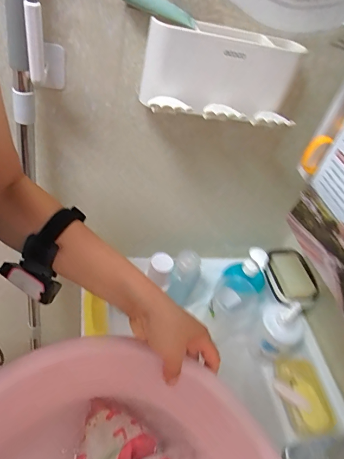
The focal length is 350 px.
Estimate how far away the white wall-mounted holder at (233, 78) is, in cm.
49.3
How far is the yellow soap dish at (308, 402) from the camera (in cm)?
65.3
